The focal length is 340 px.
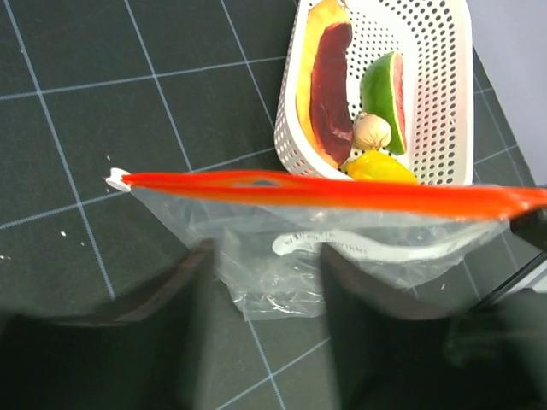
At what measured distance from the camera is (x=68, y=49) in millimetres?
313

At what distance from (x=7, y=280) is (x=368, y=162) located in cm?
34.7

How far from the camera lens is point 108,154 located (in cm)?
30.8

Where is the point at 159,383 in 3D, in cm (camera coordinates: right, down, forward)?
(-2.4, 3.7, 7.0)

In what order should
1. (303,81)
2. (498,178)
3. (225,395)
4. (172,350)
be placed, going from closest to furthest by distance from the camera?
(172,350), (225,395), (303,81), (498,178)

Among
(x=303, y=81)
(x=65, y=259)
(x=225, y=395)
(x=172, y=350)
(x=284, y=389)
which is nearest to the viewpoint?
(x=172, y=350)

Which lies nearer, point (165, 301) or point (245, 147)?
point (165, 301)

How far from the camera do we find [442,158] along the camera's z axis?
1.358ft

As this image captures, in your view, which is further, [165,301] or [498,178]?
[498,178]

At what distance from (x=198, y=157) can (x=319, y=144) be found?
128 millimetres

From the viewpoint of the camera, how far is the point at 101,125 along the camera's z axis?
31.0 cm

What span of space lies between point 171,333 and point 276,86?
36.6 cm

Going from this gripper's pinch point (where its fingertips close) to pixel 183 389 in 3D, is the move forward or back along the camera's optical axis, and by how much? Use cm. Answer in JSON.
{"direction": "back", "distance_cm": 6.2}

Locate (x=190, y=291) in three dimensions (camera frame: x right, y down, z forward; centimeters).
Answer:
(-2.4, 2.4, 9.5)

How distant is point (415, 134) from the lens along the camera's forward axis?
0.456m

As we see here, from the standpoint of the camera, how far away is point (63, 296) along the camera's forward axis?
271 mm

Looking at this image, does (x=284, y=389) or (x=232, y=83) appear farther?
(x=232, y=83)

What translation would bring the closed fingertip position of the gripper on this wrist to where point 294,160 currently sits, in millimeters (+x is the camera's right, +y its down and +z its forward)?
(23, -65, 187)

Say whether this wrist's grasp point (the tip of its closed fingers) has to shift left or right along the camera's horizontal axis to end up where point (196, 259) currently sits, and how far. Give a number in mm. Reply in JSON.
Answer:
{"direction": "left", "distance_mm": 24}

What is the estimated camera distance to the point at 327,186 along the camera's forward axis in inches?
5.60

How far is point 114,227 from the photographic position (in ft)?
0.976

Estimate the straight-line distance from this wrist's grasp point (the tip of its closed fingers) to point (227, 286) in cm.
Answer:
19.1

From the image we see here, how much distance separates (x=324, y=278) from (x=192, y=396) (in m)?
0.057

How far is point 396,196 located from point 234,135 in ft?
0.856

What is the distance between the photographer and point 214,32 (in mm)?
380

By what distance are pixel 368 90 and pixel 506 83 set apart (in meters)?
0.346

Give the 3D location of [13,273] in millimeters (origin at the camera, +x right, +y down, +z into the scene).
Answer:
(-206, 53, 261)
